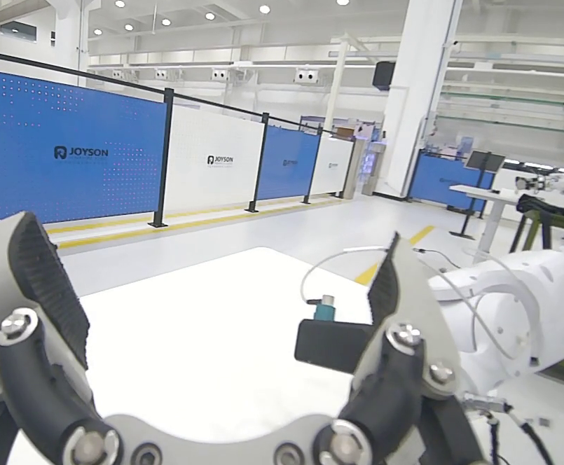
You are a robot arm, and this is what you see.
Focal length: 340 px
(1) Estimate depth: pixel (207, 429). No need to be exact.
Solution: The depth is 0.4 metres.
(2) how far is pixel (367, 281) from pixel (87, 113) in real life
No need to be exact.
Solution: Roughly 2.4 metres in a straight line.
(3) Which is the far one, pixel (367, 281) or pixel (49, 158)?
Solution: Looks like pixel (367, 281).
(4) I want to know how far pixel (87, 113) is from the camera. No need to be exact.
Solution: About 2.1 metres.
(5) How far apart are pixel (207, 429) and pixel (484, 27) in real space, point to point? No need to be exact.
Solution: Around 8.8 metres.
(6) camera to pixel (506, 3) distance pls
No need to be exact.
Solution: Somewhere near 6.7 metres.
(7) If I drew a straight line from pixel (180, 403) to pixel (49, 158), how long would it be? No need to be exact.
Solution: It's about 2.2 metres.
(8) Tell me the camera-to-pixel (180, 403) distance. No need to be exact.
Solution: 0.4 metres, roughly.
